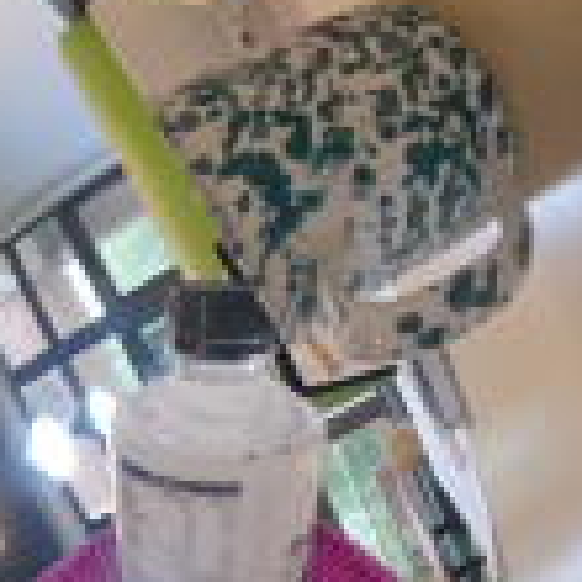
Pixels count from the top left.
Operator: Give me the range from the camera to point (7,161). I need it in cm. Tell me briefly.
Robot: The z-distance from the camera to point (7,161) is 224.8 centimeters.
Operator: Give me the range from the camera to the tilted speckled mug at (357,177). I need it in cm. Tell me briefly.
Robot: The z-distance from the camera to the tilted speckled mug at (357,177) is 10.3 centimeters.
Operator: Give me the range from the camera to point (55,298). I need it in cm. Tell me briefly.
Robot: The z-distance from the camera to point (55,298) is 320.7 centimeters.
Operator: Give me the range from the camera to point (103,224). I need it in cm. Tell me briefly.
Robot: The z-distance from the camera to point (103,224) is 321.2 centimeters.
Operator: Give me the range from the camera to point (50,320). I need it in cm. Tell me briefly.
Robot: The z-distance from the camera to point (50,320) is 318.9 centimeters.
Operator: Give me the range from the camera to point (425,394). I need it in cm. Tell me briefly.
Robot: The z-distance from the camera to point (425,394) is 36.4 centimeters.
